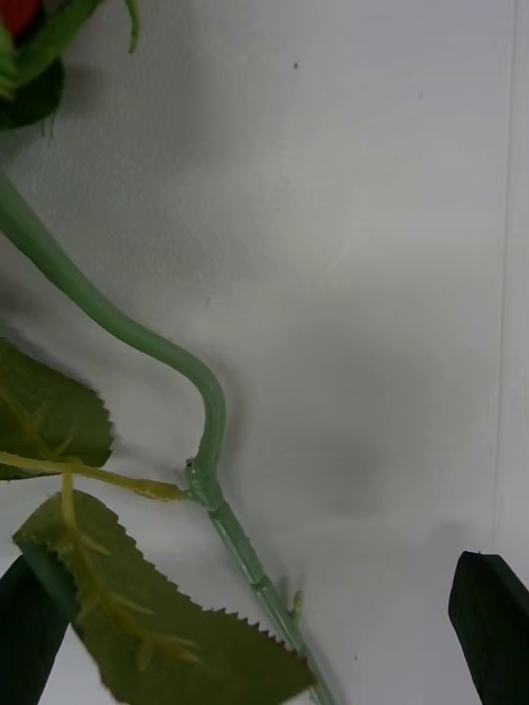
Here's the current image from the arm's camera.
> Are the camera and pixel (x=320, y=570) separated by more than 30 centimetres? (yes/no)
No.
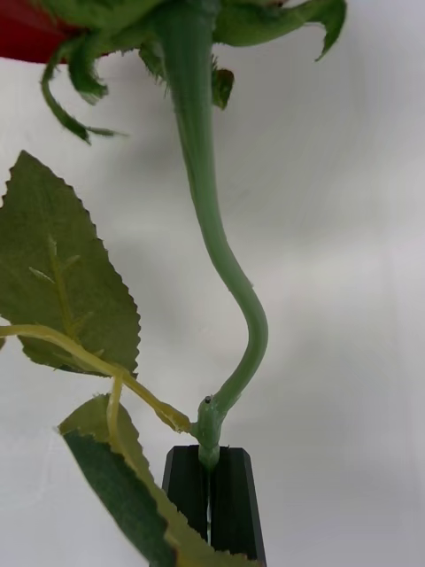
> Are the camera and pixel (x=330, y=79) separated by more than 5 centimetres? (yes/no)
Yes.
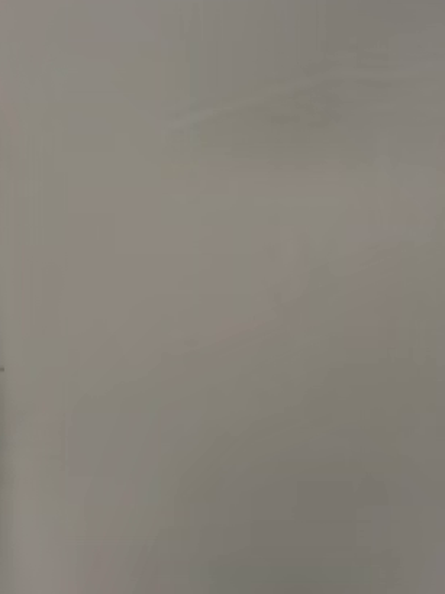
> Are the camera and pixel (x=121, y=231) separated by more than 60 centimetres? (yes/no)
No.
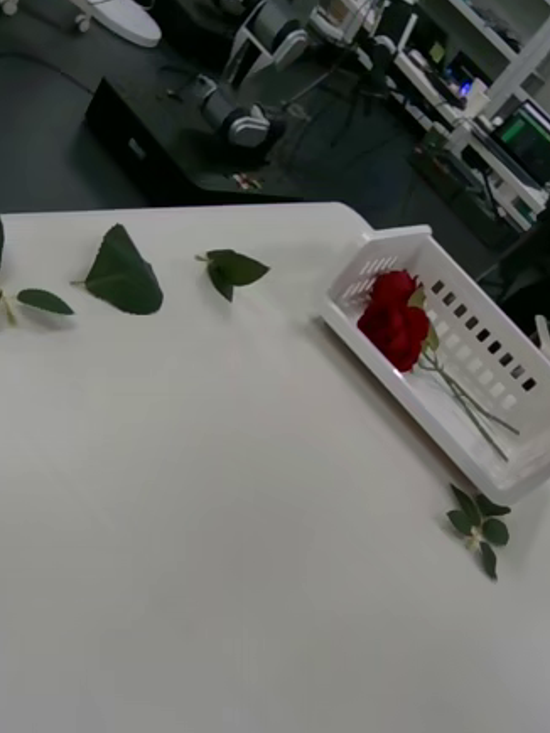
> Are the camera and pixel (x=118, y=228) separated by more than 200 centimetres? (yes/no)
No.
